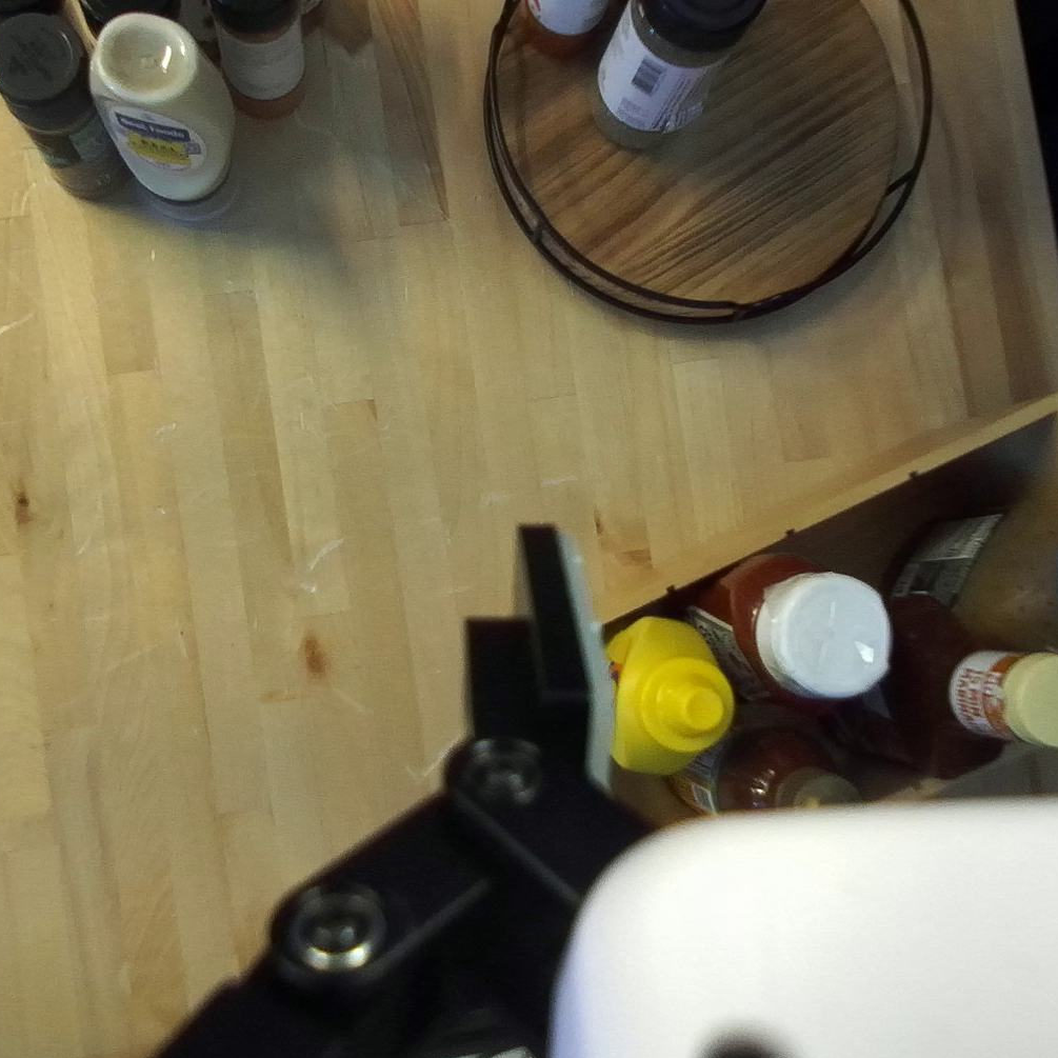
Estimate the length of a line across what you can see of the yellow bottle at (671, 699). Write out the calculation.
Physical size ≈ 6.8 cm
Opposite edges: (667, 619), (675, 771)
Apparent size = √((675 - 667)² + (771 - 619)²) = 152 px
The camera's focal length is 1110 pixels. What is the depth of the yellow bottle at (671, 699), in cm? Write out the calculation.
Distance = focal length · physical size / apparent size = 1110 · 6.8 / 152 = 49.7 cm
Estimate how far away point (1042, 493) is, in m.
0.532
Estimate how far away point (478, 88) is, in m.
0.622
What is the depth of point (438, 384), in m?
0.610
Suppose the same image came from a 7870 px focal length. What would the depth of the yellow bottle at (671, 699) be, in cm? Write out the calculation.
Distance = focal length · physical size / apparent size = 7870 · 6.8 / 152 = 352.1 cm
